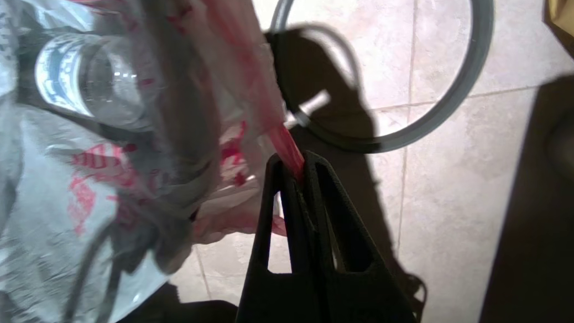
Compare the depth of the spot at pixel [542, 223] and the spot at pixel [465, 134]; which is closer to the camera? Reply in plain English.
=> The spot at pixel [465, 134] sits closer.
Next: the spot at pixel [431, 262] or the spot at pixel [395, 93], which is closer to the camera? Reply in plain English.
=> The nearer one is the spot at pixel [395, 93].
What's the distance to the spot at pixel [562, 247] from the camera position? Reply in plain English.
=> Close to 622 millimeters.
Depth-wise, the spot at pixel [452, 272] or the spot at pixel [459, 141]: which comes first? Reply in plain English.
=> The closer one is the spot at pixel [459, 141].
